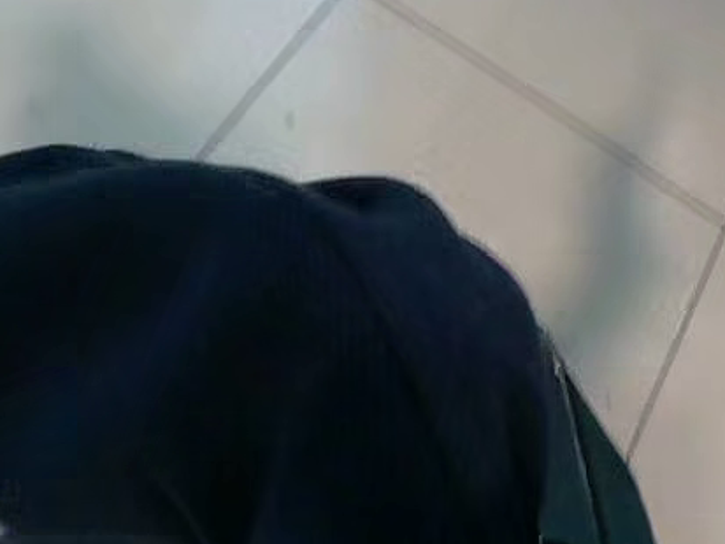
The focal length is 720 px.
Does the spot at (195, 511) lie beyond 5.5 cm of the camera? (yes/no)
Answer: yes
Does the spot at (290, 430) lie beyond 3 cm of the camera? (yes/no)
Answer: yes
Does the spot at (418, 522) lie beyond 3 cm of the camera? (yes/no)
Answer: yes
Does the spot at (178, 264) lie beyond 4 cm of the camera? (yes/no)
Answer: yes
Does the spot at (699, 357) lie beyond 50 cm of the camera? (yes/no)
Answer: yes
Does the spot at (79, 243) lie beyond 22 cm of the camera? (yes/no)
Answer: no
